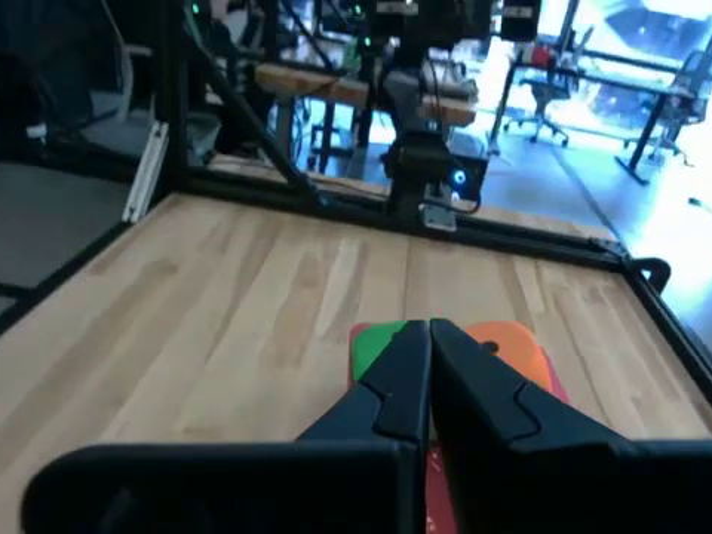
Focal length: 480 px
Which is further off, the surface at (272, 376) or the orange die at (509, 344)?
surface at (272, 376)

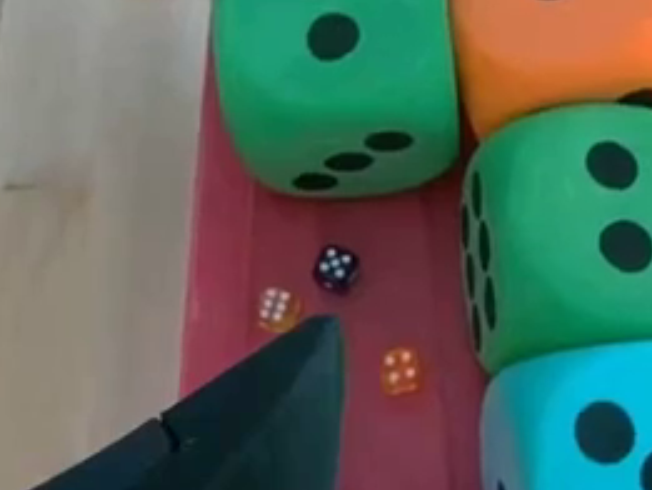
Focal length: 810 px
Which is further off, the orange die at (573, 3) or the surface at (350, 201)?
surface at (350, 201)

